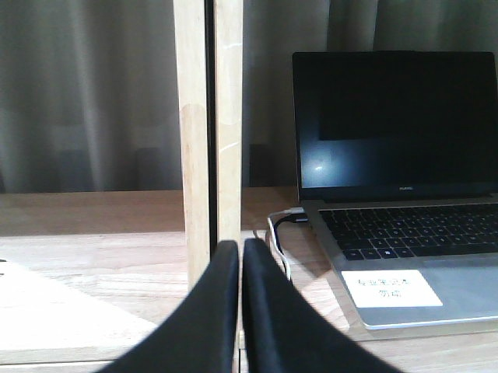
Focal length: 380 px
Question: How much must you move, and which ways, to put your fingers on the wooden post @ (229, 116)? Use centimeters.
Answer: Travel 0.4 cm left, 0.9 cm up and 15.5 cm forward.

